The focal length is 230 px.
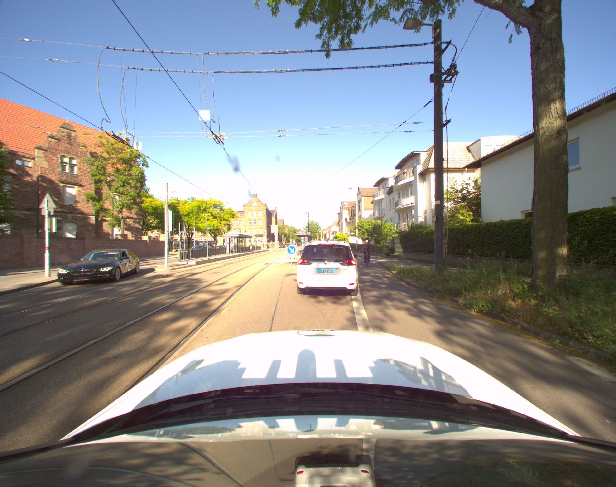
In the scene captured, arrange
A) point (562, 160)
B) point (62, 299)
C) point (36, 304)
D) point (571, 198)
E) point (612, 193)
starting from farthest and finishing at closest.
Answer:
1. point (571, 198)
2. point (612, 193)
3. point (62, 299)
4. point (36, 304)
5. point (562, 160)

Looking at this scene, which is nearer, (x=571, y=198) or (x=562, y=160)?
(x=562, y=160)

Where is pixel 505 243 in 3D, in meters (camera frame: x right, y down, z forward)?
(7.77, 0.04, 9.29)

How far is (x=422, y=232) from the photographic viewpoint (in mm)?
15928

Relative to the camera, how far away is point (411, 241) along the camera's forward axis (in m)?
17.3

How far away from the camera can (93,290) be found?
8302mm

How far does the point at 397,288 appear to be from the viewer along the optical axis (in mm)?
7881

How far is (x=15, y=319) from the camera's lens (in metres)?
5.14

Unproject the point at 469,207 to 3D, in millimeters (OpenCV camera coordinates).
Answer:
(12301, -2674, 18003)

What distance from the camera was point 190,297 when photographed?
6.77m

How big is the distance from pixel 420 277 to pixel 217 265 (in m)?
14.0

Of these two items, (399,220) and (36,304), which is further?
(399,220)

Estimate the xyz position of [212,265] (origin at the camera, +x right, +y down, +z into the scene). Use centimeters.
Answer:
(-769, 175, 1768)

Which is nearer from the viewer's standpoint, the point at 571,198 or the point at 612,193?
the point at 612,193

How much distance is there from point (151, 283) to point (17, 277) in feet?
24.3

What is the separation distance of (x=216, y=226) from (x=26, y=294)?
46.3 m

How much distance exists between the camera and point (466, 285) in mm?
6038

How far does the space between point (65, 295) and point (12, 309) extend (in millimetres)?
1658

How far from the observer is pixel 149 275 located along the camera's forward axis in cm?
1206

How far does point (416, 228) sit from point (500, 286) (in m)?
14.5

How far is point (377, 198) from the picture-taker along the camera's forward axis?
120ft

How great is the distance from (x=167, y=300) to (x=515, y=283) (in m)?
8.51

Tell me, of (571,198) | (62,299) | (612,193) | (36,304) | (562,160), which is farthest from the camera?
(571,198)
